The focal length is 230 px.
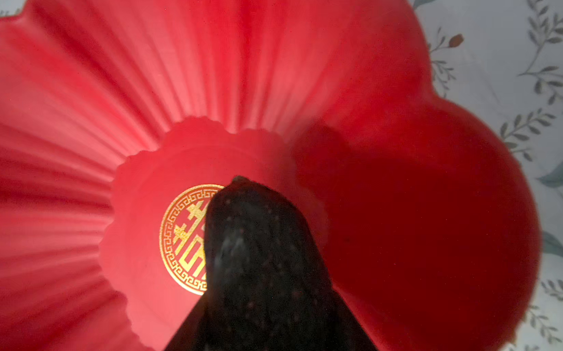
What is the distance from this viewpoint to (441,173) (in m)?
0.089

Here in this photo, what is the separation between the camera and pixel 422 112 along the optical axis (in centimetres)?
8.5

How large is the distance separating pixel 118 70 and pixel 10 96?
0.048m

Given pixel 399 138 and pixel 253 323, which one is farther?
pixel 399 138

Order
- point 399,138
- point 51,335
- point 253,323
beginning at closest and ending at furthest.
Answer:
point 253,323 → point 399,138 → point 51,335

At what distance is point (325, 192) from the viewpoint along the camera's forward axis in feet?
0.410

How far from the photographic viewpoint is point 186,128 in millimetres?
133

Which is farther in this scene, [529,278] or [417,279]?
[417,279]

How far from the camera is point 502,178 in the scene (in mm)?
80

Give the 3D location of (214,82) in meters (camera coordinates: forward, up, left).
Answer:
(0.118, 0.045, 0.035)

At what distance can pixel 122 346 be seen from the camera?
0.130 m

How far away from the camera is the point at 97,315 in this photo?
5.03 inches

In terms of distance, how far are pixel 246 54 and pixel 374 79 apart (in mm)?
58

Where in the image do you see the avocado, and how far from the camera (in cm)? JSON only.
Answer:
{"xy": [261, 256], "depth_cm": 6.7}

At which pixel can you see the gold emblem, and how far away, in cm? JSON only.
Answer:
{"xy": [184, 238], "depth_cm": 13.2}

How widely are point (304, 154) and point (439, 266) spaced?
7.4 centimetres

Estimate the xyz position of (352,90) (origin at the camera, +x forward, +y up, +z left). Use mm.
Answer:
(100, 34, -30)

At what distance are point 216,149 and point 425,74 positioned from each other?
10.3 cm

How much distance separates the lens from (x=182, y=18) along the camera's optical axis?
100mm
